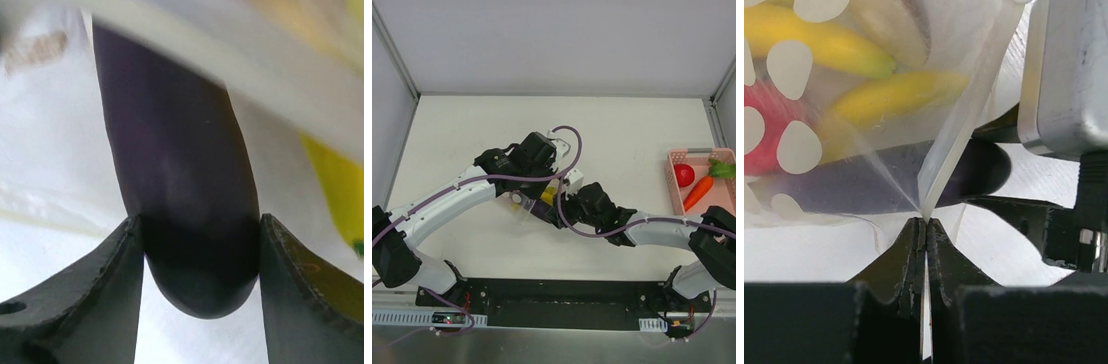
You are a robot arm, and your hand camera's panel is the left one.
Is the dark purple plastic eggplant @ 177,150 more than 2 centimetres wide, edge to edge? (yes/no) Answer: yes
